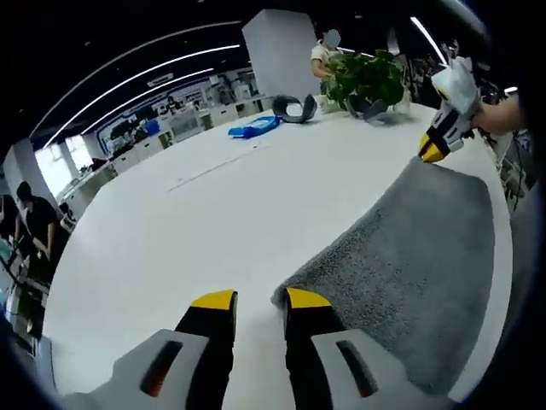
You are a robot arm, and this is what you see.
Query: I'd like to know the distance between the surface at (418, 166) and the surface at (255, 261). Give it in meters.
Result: Estimated: 0.32 m.
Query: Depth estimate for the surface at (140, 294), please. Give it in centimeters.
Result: Approximately 15 cm.
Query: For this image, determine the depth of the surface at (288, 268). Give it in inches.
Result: It's 6 in away.
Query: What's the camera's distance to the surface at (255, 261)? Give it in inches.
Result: About 7 in.
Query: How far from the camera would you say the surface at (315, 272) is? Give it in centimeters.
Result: The depth is 14 cm.
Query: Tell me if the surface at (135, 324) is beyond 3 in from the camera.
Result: Yes
